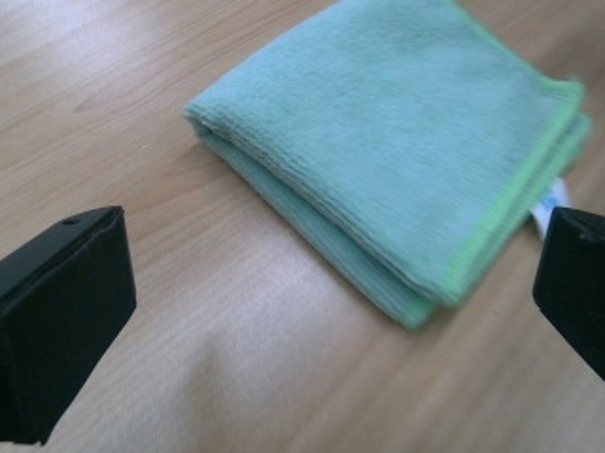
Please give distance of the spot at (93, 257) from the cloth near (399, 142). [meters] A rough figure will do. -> Approx. 0.11 m.
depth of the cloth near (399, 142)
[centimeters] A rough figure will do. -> Approx. 15 cm.
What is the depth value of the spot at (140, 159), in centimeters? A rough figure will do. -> Approx. 17 cm.
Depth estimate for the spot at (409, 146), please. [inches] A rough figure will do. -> Approx. 6 in.
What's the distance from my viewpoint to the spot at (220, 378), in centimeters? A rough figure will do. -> Approx. 13 cm.
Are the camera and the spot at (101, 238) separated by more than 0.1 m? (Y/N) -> N.
